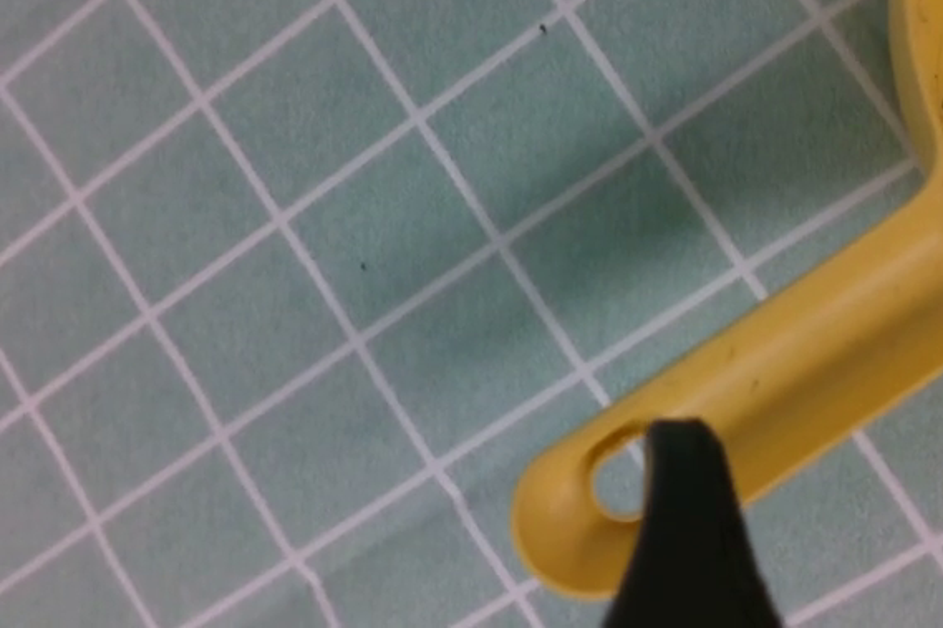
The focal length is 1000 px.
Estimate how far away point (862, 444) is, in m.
0.245
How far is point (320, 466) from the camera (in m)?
0.277
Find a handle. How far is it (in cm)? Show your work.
Pixel: (918, 292)
Edge pixels: (714, 340), (801, 464)
Size in pixels = √((801 − 714)² + (464 − 340)²) = 151 px
True size ≈ 2.8 cm
Distance from the camera = focal length × true size / size in pixels = 1000 × 2.8 / 151 = 18.5 cm
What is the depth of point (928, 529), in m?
0.243
